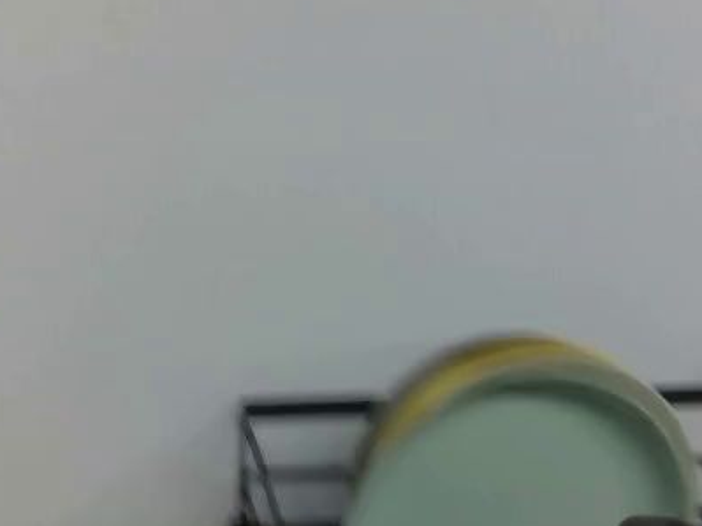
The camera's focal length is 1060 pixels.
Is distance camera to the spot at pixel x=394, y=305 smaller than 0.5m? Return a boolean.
False
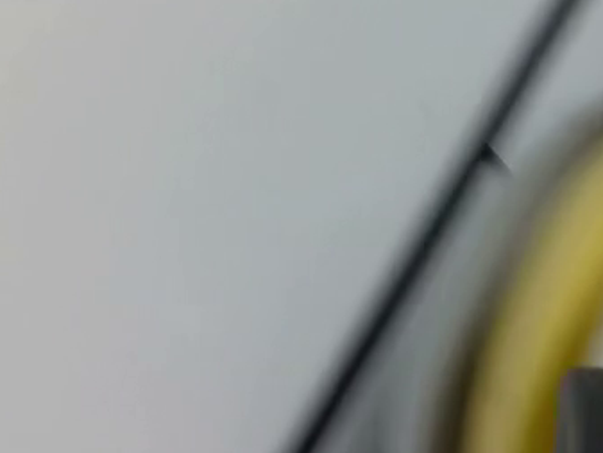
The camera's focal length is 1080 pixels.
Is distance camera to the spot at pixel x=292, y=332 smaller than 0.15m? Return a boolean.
False
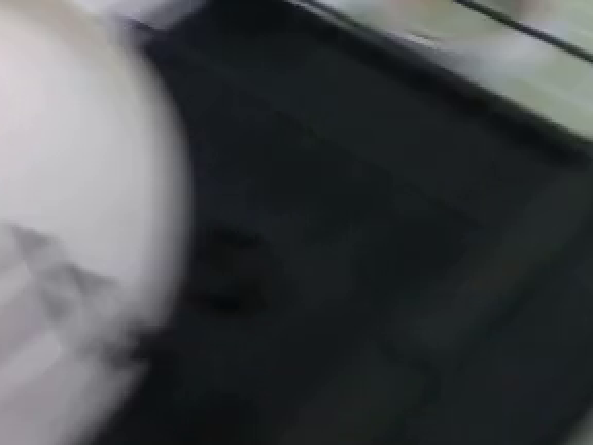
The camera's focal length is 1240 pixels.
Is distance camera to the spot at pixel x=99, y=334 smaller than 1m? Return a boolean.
True
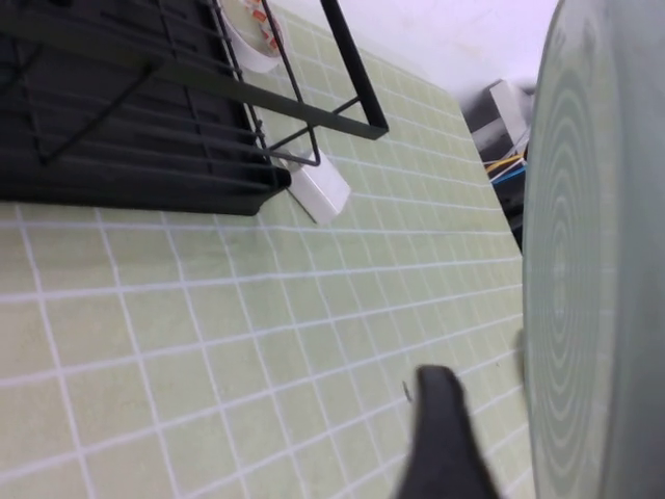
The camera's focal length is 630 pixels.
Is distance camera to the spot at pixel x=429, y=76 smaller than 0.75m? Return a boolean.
False
